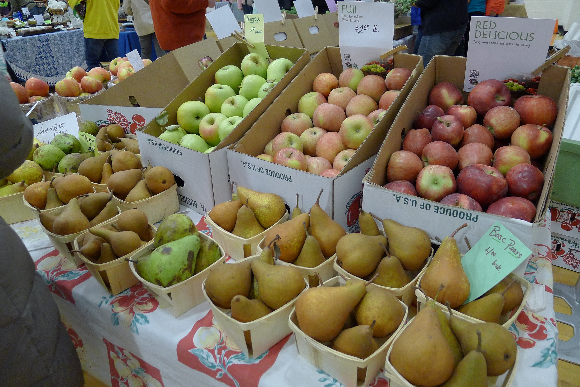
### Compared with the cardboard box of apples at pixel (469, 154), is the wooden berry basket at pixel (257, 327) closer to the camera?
yes

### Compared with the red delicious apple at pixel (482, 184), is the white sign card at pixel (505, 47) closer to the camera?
no

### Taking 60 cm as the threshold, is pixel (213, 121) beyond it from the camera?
yes

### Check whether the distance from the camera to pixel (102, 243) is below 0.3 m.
no

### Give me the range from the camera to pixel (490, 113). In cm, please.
Its depth is about 91.9 cm.

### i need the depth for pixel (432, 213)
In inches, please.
Around 27.9 in.

